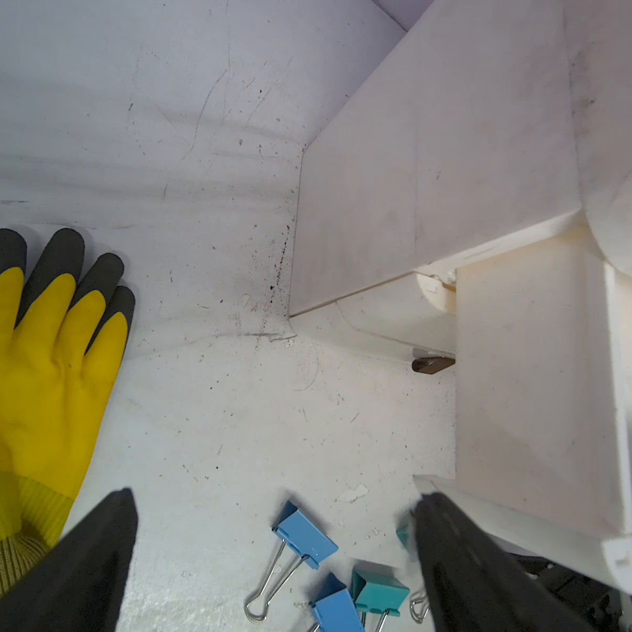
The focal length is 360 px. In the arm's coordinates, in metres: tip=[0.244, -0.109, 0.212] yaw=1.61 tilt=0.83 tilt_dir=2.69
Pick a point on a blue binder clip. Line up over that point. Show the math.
Blue binder clip: at (295, 530)
Going straight down, the gripper lands at: (162, 442)
Gap right in the picture ≈ 0.106 m
Gap up in the picture ≈ -0.066 m
Picture right, in the arm's axes = (cos(yaw), sin(yaw)) = (cos(1.61), sin(1.61)) = (-0.039, 0.999)
Picture up, in the arm's axes = (-sin(yaw), cos(yaw)) = (-0.999, -0.039)
Move = gap right · picture right + gap up · picture up = 0.106 · (-0.039, 0.999) + (-0.066) · (-0.999, -0.039) = (0.062, 0.108) m
New position = tip + move = (0.244, -0.109) + (0.062, 0.108) = (0.306, -0.001) m
Distance to move = √(0.062² + 0.108²) = 0.125 m
Already lined up (within 0.02 m)? 0.125 ≥ 0.02, so no
